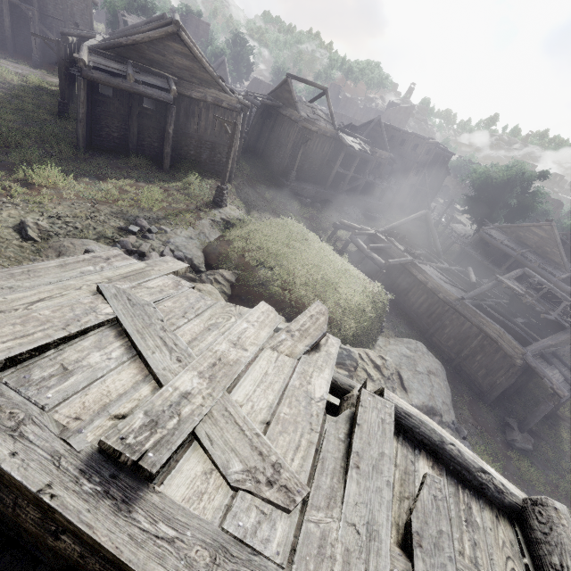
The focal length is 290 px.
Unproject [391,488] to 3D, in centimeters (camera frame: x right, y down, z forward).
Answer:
(89, 172, 242)

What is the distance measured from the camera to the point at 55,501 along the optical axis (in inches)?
68.6

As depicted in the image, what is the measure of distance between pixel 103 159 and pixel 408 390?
2167cm

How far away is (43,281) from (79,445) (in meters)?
2.29

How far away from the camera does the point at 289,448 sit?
258cm

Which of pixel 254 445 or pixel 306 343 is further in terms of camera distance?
pixel 306 343

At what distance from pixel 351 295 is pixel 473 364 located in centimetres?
1023

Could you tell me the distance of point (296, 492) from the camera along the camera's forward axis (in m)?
2.21

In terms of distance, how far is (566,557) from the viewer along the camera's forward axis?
2596 millimetres

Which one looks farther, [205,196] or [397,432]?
[205,196]

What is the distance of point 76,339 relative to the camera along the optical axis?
110 inches

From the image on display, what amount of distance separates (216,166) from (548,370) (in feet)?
83.1

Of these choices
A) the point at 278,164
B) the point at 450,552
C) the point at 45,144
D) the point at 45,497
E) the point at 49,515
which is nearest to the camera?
the point at 45,497

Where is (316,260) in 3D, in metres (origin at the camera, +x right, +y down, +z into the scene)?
(1.62, -1.29, 15.00)

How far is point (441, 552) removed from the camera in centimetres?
222

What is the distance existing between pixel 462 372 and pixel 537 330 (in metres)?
7.51

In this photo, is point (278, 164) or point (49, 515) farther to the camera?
point (278, 164)

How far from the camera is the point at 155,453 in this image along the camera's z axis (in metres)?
2.02

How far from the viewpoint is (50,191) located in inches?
501

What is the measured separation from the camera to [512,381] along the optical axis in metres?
16.3

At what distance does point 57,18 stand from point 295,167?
3300cm

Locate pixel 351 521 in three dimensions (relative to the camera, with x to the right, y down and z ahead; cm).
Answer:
(50, 177, 214)

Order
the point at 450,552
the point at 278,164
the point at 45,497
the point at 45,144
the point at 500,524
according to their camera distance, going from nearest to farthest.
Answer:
1. the point at 45,497
2. the point at 450,552
3. the point at 500,524
4. the point at 45,144
5. the point at 278,164
